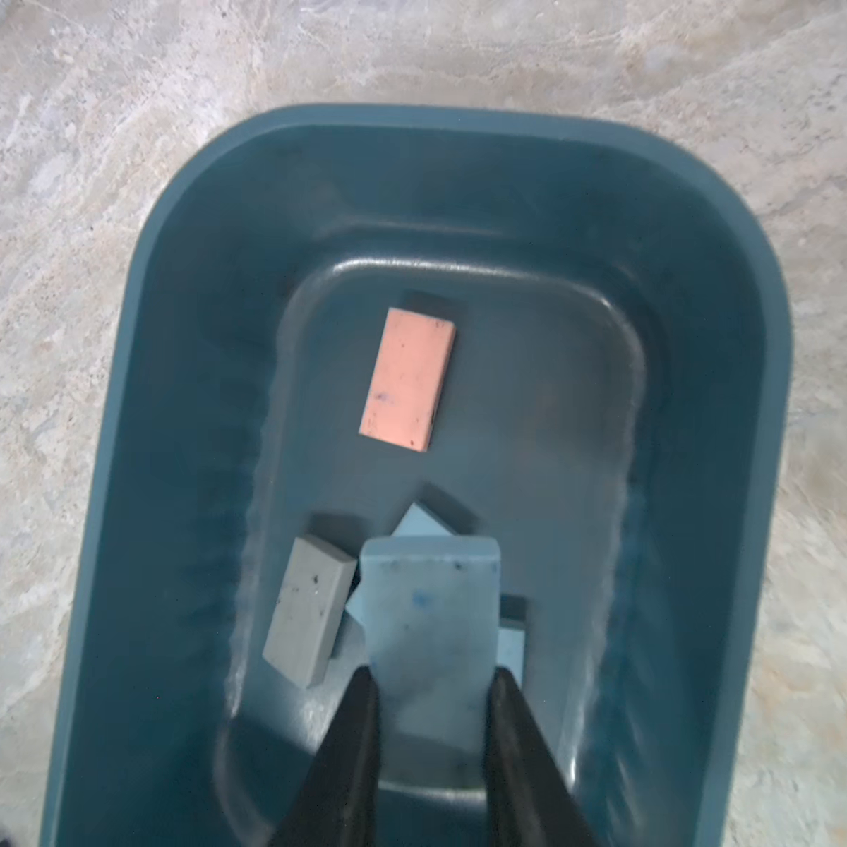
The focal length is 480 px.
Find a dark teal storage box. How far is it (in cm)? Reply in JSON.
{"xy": [560, 233], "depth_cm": 14.7}
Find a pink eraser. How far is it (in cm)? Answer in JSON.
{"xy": [418, 339], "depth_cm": 16.9}
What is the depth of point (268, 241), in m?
0.160
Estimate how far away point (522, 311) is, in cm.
17.2
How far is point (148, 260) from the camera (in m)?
0.130
